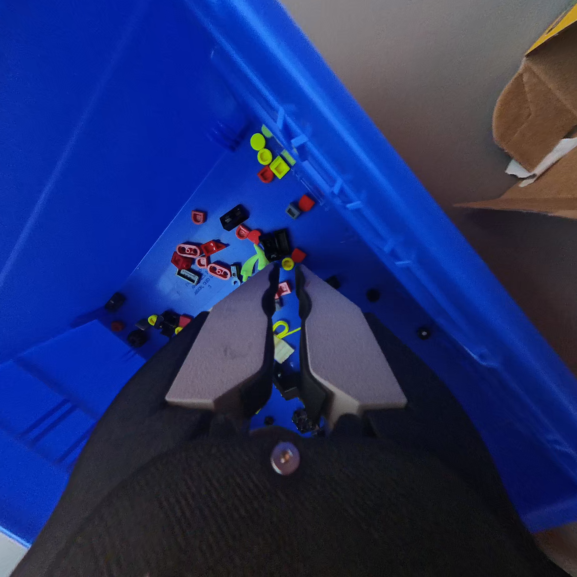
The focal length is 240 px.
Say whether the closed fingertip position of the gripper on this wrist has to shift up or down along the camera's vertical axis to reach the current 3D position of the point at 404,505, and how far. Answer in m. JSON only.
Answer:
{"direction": "down", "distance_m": 0.054}

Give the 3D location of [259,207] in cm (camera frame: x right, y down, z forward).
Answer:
(-1.8, -4.9, 14.6)

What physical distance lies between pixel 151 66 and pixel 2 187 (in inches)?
2.18

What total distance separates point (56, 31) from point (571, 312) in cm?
25.0

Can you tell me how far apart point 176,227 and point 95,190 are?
6.2 cm

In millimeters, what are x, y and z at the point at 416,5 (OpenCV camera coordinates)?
(57, -126, 108)

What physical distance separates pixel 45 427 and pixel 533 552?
0.672 ft

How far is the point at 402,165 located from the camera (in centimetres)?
4.3

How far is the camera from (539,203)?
90 millimetres

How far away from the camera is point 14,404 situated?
0.436 ft

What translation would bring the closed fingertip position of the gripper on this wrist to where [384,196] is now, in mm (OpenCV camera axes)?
(20, -4, -103)

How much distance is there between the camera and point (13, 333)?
126 millimetres

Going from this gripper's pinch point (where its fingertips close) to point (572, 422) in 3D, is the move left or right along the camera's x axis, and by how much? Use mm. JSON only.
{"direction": "right", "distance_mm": 73}

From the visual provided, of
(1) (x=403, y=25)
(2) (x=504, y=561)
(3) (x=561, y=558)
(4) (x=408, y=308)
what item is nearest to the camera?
(2) (x=504, y=561)

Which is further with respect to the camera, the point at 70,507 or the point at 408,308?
the point at 408,308

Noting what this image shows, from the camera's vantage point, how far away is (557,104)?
0.368ft

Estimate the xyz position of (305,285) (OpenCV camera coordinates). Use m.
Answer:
(0.008, -0.002, 0.111)

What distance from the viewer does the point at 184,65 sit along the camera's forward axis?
0.079 m

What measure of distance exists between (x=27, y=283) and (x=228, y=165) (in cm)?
11.1

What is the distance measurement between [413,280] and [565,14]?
0.128m

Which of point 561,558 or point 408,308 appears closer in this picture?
point 408,308

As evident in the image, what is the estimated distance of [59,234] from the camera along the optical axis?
0.098m

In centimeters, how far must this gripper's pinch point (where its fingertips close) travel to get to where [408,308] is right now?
8.2

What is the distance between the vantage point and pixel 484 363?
8.1cm

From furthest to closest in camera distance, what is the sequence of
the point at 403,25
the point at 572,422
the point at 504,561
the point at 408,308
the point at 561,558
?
the point at 561,558
the point at 408,308
the point at 403,25
the point at 572,422
the point at 504,561

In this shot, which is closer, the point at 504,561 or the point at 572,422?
the point at 504,561

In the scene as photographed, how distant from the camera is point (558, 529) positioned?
207 mm
